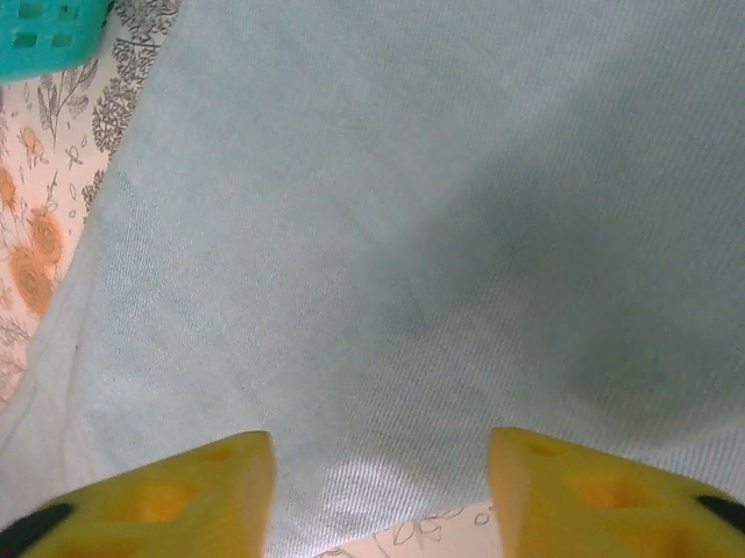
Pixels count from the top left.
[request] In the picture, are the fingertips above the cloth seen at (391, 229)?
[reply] no
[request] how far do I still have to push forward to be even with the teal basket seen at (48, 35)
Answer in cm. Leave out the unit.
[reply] 11.0
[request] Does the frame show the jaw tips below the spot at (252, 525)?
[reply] no
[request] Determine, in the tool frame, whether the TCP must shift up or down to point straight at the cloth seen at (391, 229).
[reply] up
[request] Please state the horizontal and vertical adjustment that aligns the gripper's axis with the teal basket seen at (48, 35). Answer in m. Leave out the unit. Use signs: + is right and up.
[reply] [-0.115, 0.082]
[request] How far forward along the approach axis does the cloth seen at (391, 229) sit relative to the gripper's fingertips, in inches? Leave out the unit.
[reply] 2.6
